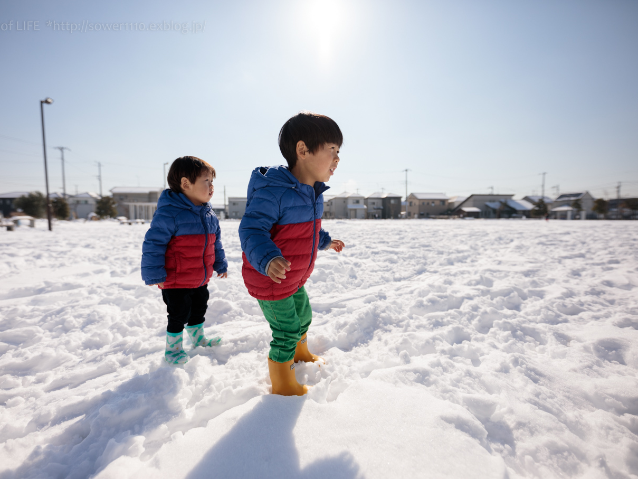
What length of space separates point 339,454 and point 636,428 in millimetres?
1372

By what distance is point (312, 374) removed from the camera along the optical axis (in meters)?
1.75

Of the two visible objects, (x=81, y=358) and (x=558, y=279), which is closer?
(x=81, y=358)

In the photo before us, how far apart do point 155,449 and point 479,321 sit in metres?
2.51

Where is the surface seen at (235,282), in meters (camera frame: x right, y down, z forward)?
(-1.10, 0.56, 3.51)

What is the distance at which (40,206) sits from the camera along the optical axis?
3006 cm

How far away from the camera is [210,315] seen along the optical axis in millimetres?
2723

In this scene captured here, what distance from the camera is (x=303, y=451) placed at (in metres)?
1.09

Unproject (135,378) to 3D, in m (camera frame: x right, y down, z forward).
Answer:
(-1.09, 0.83, 1.57)

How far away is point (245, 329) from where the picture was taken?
7.74ft

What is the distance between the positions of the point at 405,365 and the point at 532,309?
6.04ft

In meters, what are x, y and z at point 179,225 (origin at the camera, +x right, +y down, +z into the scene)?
(-1.00, -0.10, 1.90)

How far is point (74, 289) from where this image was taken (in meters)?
3.17

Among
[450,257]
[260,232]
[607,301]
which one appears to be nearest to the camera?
[260,232]

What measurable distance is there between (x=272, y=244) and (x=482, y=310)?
2263 mm

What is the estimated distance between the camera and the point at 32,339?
210 centimetres

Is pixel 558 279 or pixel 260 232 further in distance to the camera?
pixel 558 279

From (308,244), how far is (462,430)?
1113mm

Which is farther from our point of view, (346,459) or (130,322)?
(130,322)

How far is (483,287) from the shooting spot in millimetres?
3300

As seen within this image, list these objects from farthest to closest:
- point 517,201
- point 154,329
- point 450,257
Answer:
point 517,201 → point 450,257 → point 154,329

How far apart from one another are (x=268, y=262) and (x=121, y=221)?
29912mm

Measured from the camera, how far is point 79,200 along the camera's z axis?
48.1 m
